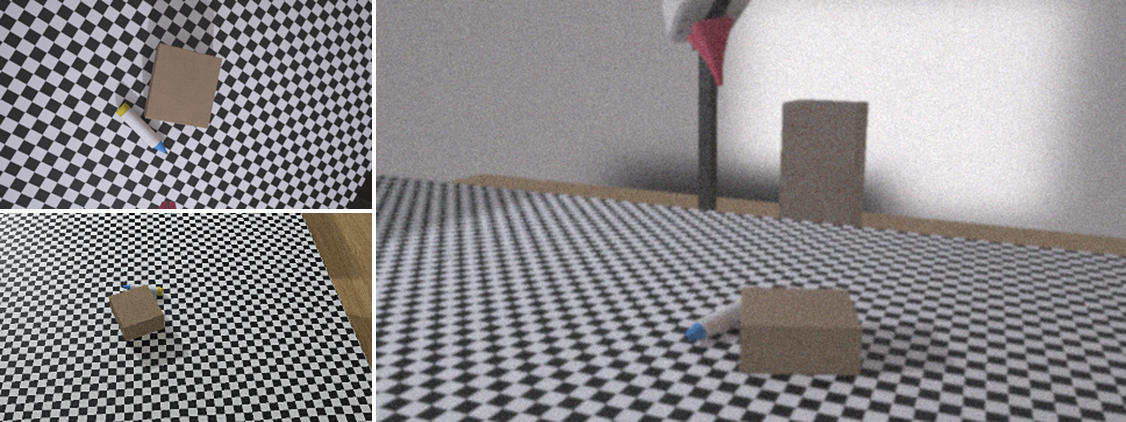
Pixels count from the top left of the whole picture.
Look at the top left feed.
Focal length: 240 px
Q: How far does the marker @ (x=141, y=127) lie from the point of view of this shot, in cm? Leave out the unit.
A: 32.5
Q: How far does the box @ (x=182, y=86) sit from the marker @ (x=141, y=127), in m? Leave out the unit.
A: 0.080
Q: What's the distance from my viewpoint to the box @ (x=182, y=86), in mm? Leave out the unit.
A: 308
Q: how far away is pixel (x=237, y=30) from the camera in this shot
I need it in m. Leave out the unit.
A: 0.361
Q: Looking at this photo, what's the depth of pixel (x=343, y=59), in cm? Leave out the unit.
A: 40.7
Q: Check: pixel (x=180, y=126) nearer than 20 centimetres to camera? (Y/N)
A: N
